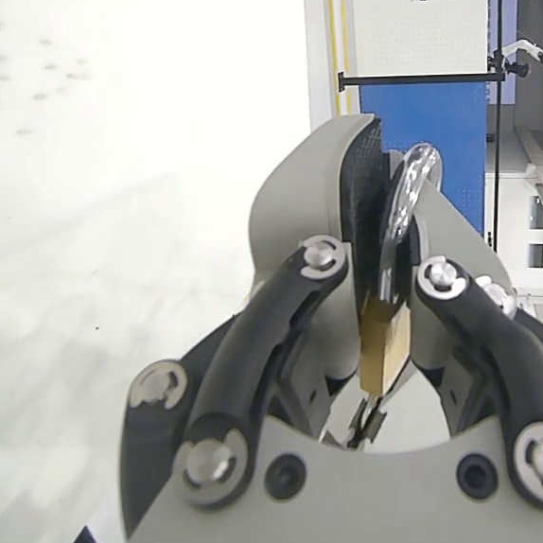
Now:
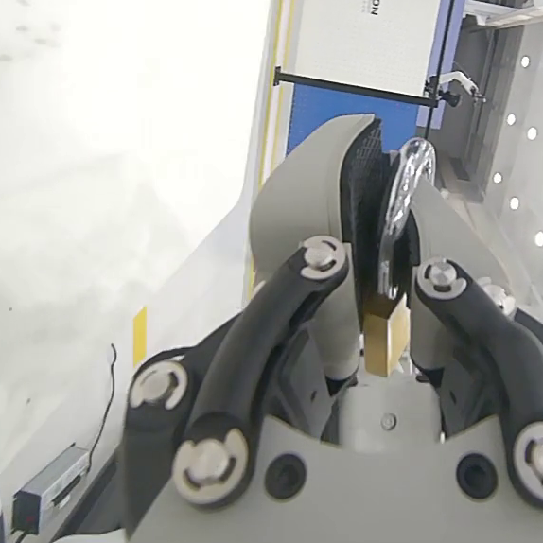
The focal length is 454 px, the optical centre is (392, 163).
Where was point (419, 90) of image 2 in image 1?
[484, 67]
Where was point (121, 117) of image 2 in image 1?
[168, 137]
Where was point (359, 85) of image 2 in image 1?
[422, 74]
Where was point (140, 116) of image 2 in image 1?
[187, 134]
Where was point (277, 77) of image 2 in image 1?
[341, 82]
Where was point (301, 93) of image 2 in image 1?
[366, 93]
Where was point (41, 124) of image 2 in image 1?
[87, 153]
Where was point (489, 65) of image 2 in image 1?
out of view
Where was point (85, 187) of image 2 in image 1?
[145, 207]
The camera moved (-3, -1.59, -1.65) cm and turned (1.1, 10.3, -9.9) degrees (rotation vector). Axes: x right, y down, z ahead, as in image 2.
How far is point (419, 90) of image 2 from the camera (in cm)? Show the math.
Same point in image 1: (484, 67)
Lens distortion: small
Corrected for the turn = (484, 67) rotated by (-1.1, -10.3, 9.9) degrees = (415, 88)
Parallax in x = 415 - 419 = -4 px, too small to triangulate
Depth by eye: about 326.0 cm
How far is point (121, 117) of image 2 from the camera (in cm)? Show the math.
Same point in image 1: (168, 137)
Lens distortion: too large to triangulate
Depth by eye: about 34.9 cm
